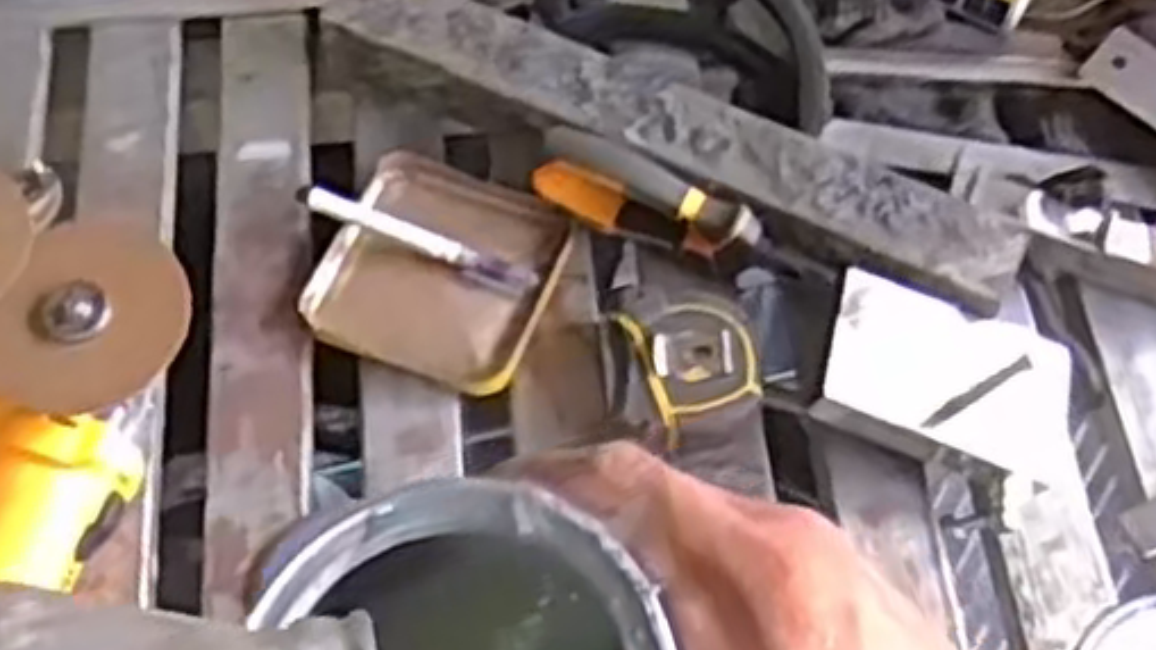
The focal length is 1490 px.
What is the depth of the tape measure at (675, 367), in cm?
74.7
